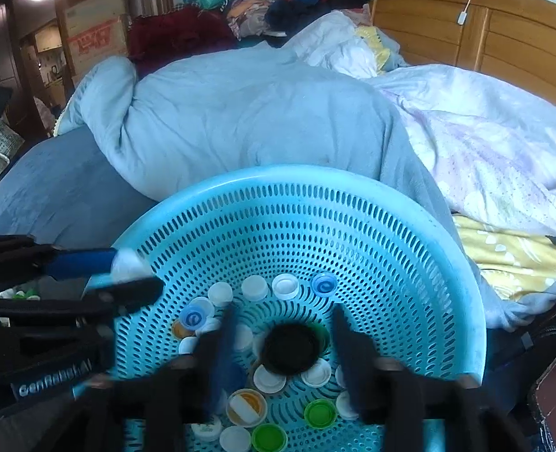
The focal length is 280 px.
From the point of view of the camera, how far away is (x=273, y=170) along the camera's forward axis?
13.50 inches

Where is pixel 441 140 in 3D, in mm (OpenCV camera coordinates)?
(276, -149, 398)

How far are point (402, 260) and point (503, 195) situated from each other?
0.219 metres

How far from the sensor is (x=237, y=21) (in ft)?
4.404

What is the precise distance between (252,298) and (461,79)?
28.27 inches

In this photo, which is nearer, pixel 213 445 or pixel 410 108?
pixel 213 445

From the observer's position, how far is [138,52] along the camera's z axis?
1.199 metres

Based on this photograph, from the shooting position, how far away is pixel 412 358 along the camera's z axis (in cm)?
22.6

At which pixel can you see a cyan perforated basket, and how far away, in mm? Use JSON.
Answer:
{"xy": [444, 242], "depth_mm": 228}

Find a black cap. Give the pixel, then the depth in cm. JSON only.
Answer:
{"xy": [289, 348], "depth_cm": 26.8}

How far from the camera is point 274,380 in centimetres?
24.4

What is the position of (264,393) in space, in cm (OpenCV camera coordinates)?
(-1.4, 16.5, 24.0)

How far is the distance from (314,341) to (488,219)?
1.008ft

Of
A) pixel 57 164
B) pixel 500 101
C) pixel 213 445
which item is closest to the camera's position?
pixel 213 445

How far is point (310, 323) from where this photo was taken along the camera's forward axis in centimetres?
28.9

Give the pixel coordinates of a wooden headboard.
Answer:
[535, 39]

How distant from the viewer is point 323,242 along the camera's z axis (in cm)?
34.6

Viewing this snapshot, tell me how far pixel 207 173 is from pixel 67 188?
46.9cm

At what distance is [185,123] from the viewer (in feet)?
1.976

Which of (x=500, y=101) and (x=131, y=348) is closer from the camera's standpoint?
(x=131, y=348)
